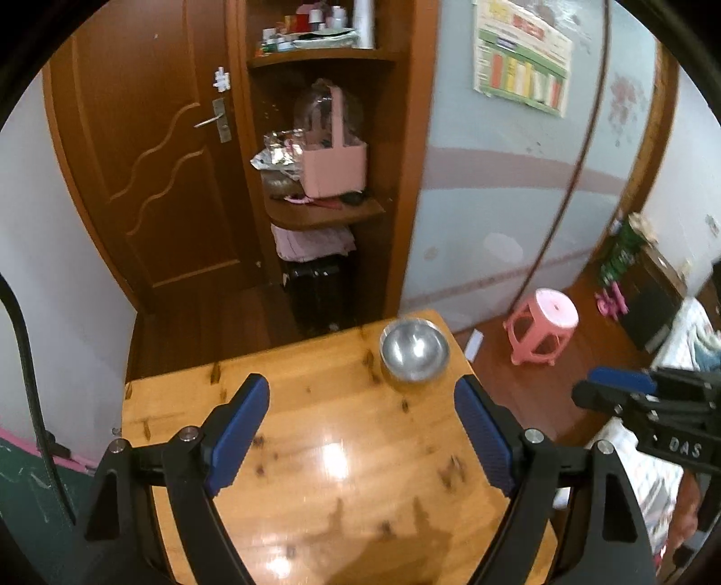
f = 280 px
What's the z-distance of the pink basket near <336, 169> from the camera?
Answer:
681 millimetres or so.
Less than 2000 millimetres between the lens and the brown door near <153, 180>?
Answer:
yes
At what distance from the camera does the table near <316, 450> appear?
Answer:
Roughly 367 millimetres from the viewpoint.
